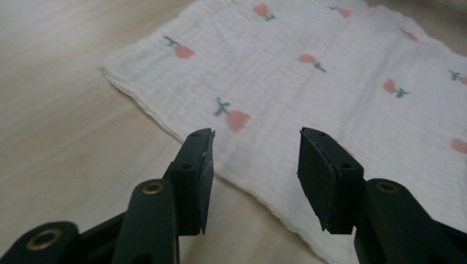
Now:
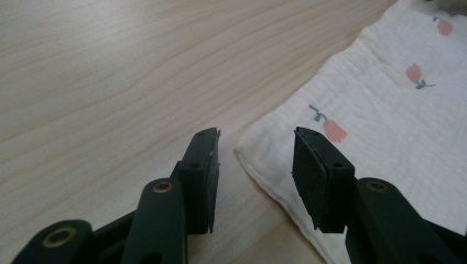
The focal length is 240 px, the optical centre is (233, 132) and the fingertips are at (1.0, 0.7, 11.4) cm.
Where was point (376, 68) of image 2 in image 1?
[230, 9]
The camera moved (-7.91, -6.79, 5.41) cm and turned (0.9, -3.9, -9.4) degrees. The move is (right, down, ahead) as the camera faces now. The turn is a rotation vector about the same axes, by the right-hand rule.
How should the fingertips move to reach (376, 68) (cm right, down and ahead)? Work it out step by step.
Same point in image 1: (230, 9)
Lens distortion: small
With the camera's turn undone = (230, 9) rotated by (-0.9, 3.9, 9.4) degrees = (266, 16)
Parallax in x = 266 − 376 = -110 px
Pixels from centre = 266 − 233 = 33 px
Depth = (focal length × move right − pixels from centre × move ahead) / parallax = (240 × (-7.91) − 33 × 5.41) / (-110) = (-1898.4 − 178.53) / (-110) = -2076.93 / (-110) = 18.9 cm
Right of the camera = (x − centre x) × depth / focal length = (376 − 233) × 18.9 / 240 = 11.3 cm
Down from the camera = (y − centre y) × depth / focal length = (68 − 132) × 18.9 / 240 = -5.0 cm
From the fingertips = (right, down, depth) − fingertips = (11.3, -5.0, 18.9) − (1.0, 0.7, 11.4) = (10.3, -5.7, 7.5) cm
Between the fingers? no
